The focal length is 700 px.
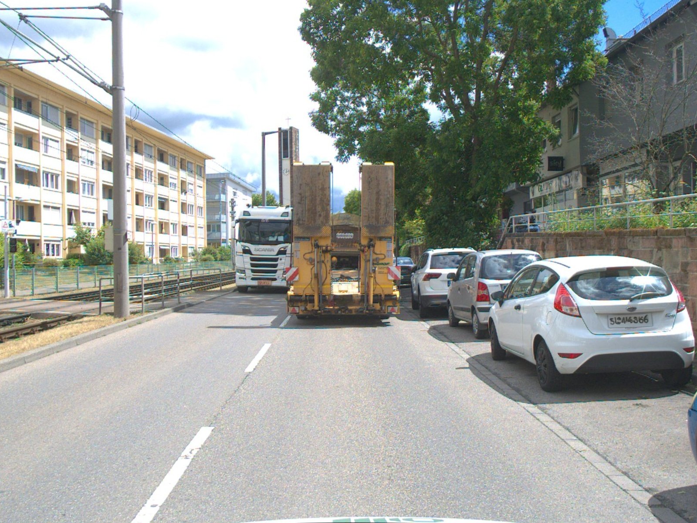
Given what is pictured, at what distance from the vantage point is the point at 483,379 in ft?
29.4

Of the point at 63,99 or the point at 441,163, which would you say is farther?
the point at 63,99

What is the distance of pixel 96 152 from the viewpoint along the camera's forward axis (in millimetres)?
65134

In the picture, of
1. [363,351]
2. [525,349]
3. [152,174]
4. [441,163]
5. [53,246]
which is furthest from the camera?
[152,174]

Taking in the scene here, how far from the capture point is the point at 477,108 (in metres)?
25.7

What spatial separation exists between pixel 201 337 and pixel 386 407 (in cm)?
707

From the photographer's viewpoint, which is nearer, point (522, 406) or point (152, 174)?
point (522, 406)

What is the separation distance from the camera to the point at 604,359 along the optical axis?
24.6ft

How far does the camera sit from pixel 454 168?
2504 centimetres

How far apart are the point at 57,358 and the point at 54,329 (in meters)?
6.77

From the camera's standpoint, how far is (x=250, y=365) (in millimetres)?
10010

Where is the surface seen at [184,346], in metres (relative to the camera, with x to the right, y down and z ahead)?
(-2.82, 1.40, 12.14)

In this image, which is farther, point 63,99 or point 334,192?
point 63,99

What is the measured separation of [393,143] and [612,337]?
71.1 feet

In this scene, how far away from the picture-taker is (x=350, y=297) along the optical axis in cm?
1554

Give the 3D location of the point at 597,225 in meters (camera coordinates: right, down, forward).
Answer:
(4.80, -0.66, 13.51)

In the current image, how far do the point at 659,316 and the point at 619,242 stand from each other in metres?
5.07

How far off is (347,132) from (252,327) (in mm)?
17027

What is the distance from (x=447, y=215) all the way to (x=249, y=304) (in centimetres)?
813

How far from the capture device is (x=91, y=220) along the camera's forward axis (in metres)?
64.0

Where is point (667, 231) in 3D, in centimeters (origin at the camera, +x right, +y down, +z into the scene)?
(466, -41, 1025)

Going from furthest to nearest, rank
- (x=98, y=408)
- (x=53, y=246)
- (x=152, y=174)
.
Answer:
(x=152, y=174)
(x=53, y=246)
(x=98, y=408)

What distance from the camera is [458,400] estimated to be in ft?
25.1
